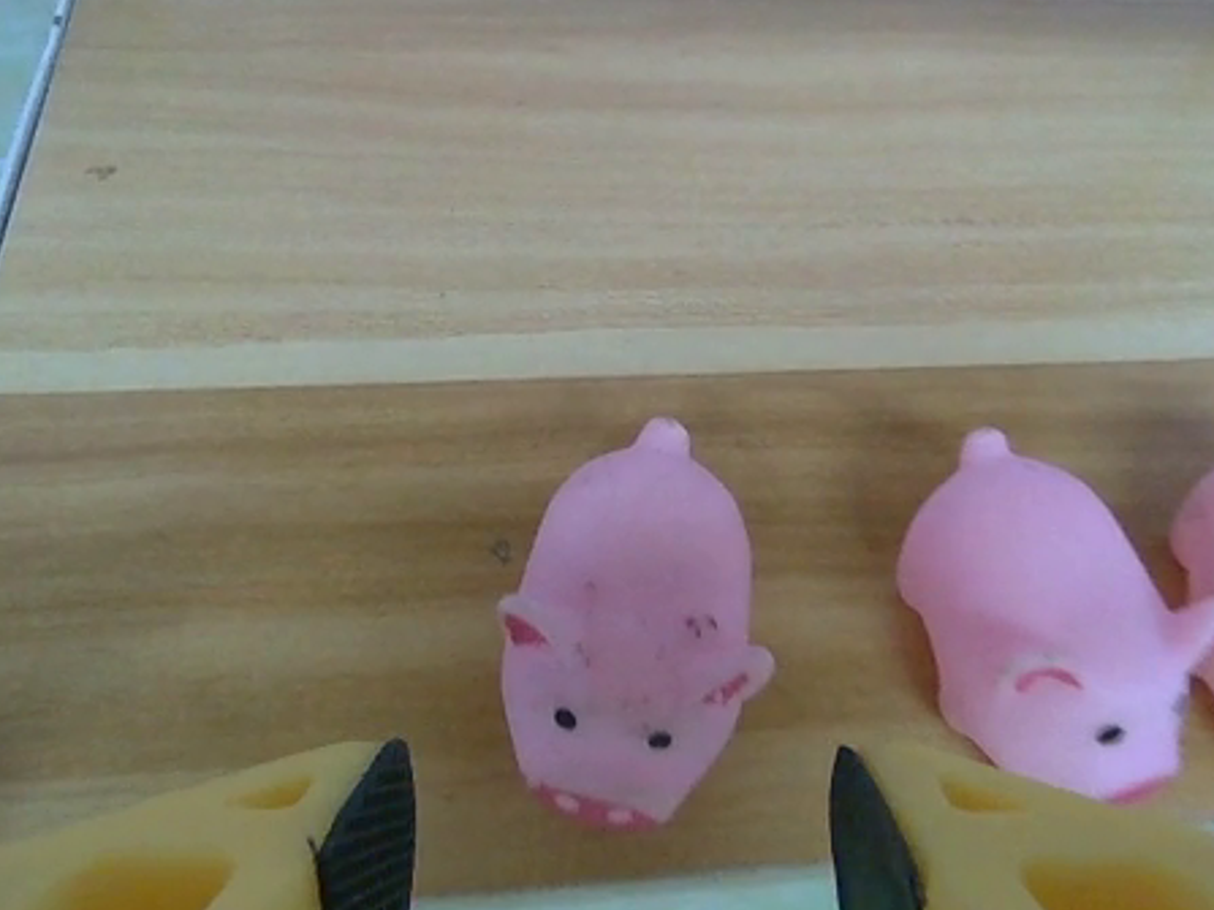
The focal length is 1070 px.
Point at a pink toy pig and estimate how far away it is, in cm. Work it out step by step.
Pixel: (1063, 656)
Edges: (980, 746), (1121, 530)
Apparent span = √((1121 − 980)² + (746 − 530)²) = 258 px
True span ≈ 3.4 cm
Depth = focal length × true span ÷ apparent span = 1070 × 3.4 ÷ 258 = 14.1 cm
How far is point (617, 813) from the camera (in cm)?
13.0
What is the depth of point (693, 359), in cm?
18.2
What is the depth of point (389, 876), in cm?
8.9
